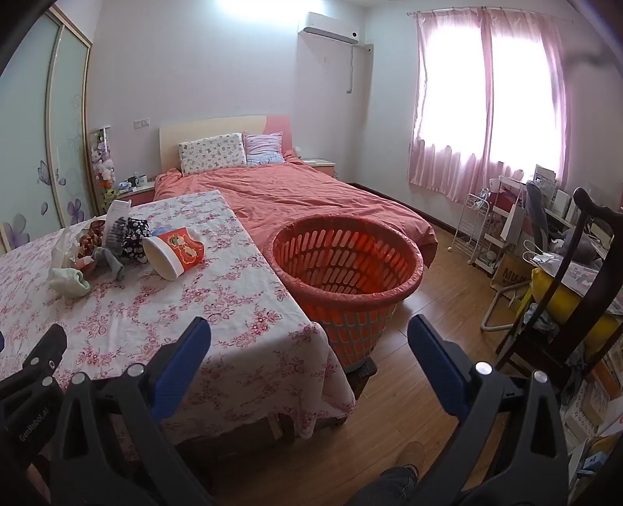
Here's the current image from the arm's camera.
Which of the surface at (329, 457) and the surface at (354, 216) is at the front, depth-wise?
the surface at (354, 216)

I'd like to know the distance between the bed at pixel (311, 194) and the round orange slotted plastic basket at pixel (347, 265). Measure in m.
1.03 m

Depth estimate for the bed at pixel (311, 194), please. Measure in m.
1.51 m

